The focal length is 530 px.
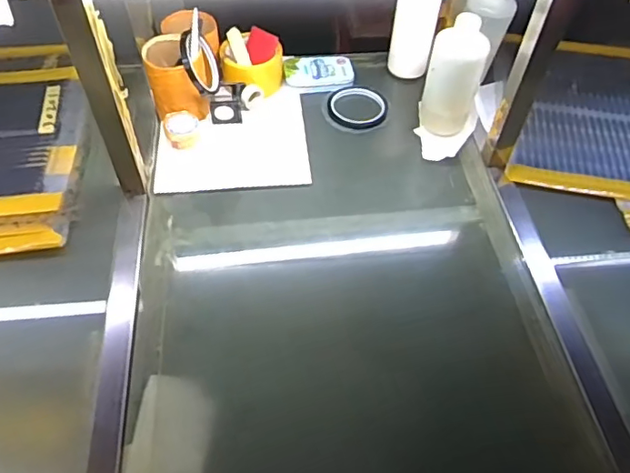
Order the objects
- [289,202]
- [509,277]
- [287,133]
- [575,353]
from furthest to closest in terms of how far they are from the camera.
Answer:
[287,133] > [289,202] > [509,277] > [575,353]

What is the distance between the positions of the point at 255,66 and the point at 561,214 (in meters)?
0.666

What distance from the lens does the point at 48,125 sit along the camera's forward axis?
786mm

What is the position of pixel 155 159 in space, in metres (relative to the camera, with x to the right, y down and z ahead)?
(-0.229, -0.110, 0.755)

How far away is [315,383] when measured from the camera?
0.566 metres

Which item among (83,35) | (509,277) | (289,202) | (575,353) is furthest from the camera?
(289,202)

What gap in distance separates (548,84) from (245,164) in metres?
0.525

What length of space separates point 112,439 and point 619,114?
0.887 m

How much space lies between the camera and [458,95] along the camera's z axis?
2.533ft

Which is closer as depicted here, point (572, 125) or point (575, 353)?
point (575, 353)

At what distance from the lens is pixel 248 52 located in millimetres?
852

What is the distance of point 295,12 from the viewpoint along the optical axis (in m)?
1.581

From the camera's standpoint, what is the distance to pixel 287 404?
1.826 feet

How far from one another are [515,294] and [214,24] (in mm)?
593

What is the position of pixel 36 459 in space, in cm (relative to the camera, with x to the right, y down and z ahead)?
(-30.5, 24.5, 58.0)

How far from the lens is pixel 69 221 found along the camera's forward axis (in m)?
0.678

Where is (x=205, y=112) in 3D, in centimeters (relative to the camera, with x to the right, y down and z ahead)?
(-16.4, -18.6, 79.1)

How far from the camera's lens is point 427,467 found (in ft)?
1.726

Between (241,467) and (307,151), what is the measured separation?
0.442m

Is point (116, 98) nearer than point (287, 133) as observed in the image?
Yes

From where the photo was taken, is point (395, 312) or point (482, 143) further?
point (482, 143)

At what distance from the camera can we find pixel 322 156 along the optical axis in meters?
0.793

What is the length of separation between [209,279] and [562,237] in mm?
777
